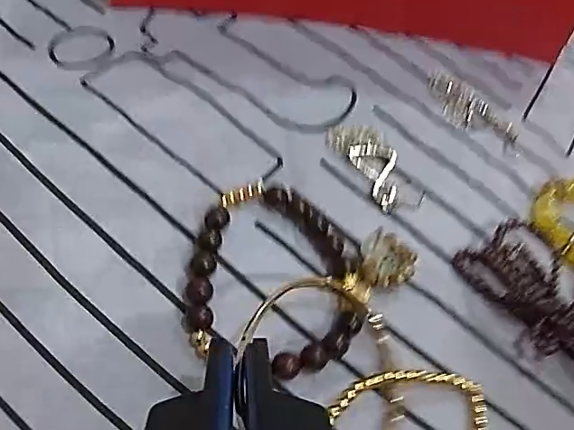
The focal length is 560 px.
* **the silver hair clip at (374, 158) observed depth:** 20.1 cm
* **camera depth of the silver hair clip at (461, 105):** 22.7 cm
